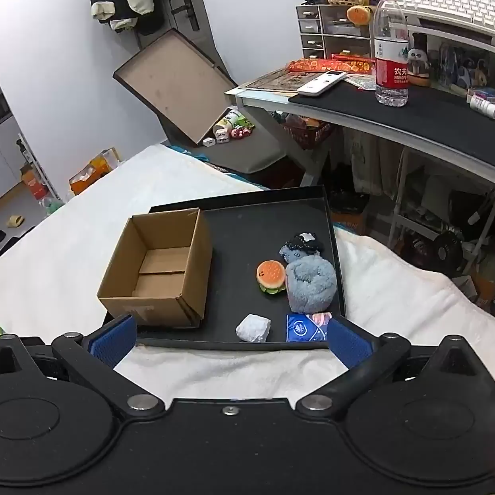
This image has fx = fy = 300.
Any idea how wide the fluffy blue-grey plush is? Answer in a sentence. The real width of the fluffy blue-grey plush is roughly 7.1 cm.
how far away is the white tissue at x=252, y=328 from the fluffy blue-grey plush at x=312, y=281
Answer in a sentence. The 3D distance between the fluffy blue-grey plush at x=312, y=281 and the white tissue at x=252, y=328 comes to 11.0 cm.
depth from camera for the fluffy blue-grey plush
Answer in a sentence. The distance between the lens and the fluffy blue-grey plush is 41.7 cm.
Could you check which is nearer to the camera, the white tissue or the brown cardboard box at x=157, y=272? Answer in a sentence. Weighing the white tissue against the brown cardboard box at x=157, y=272 for camera distance, the nearer is the white tissue.
